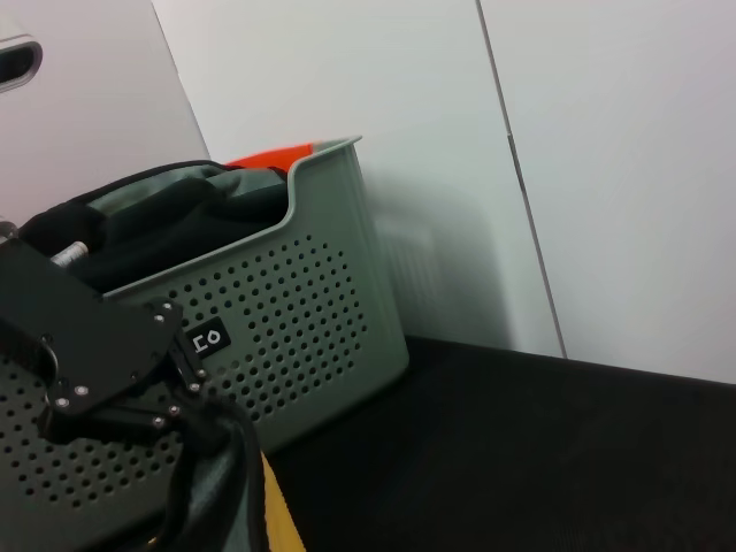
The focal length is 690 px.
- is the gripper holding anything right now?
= yes, it seems to be holding a piece of dark grey-green fabric with some yellow on it.
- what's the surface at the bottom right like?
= it's a plain, dark black surface.
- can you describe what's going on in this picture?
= a black robot gripper is in front of a grey-green plastic basket with holes in its side, and it seems to have hold of some cloth. the basket has dark fabric and something bright orange in it. behind it are plain white panels with a thin dark seam between them.
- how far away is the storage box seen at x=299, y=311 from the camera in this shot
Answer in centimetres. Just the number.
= 49.5
